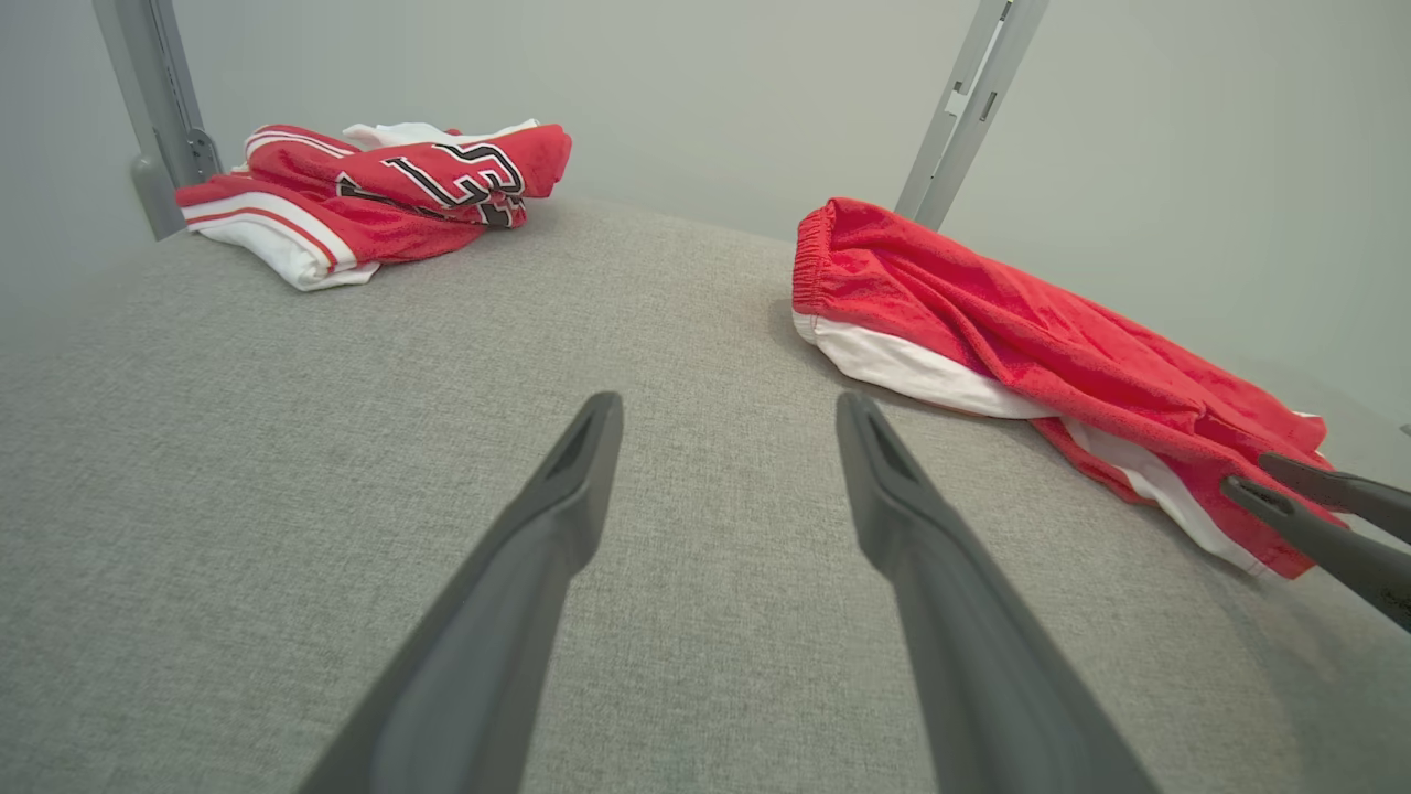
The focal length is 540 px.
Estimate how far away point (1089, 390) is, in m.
0.278
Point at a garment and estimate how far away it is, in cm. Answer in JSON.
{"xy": [943, 326], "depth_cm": 29.7}
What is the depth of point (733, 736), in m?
0.167
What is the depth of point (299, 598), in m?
0.168
